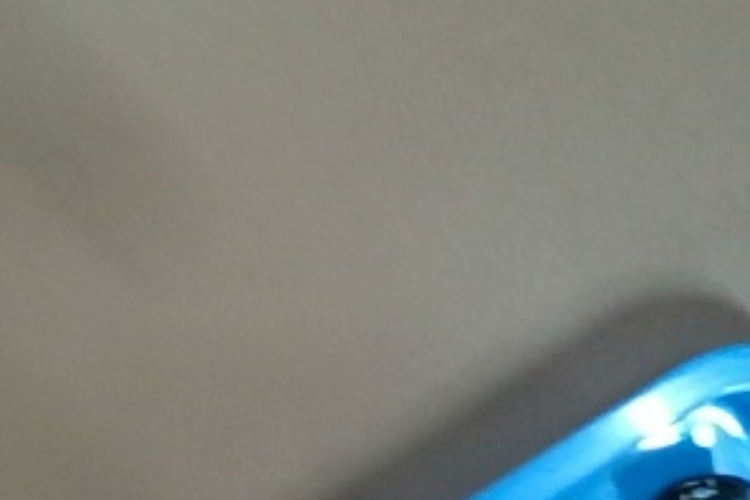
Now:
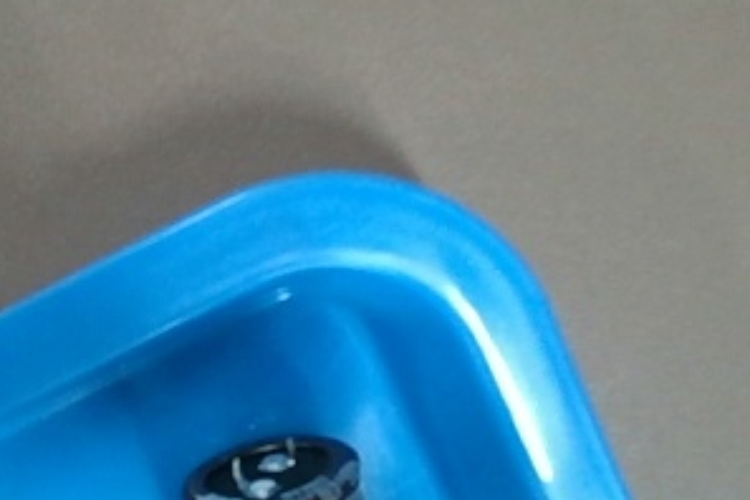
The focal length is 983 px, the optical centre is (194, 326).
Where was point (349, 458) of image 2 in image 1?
[747, 486]
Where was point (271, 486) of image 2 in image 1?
out of view
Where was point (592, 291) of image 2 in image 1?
out of view
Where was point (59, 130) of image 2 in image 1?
[545, 331]
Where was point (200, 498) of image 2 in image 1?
out of view
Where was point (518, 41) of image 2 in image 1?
out of view
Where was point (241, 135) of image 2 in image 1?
[646, 317]
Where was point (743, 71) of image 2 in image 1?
out of view
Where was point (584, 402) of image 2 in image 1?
out of view
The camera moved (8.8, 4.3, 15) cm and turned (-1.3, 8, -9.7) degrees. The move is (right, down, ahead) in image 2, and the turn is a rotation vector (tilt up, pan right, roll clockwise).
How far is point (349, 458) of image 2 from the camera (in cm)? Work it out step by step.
Same point in image 1: (747, 486)
Lens distortion: small
With the camera's turn undone = (747, 486) rotated by (1.3, -8, 9.7) degrees = (547, 528)
Shift in x = 547 - 349 = 198 px
Pixels from centre = 547 - 194 = 353 px
Depth = (focal length * move right - pixels from centre * move ahead) / shift = (983 * 8.8 - 353 * 15) / 198 = (8650.4 - 5295) / 198 = 3355.4 / 198 = 16.9 cm
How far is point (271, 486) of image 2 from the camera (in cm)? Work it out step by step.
Same point in image 1: out of view, so can't triangulate
Depth ~ 15.7 cm
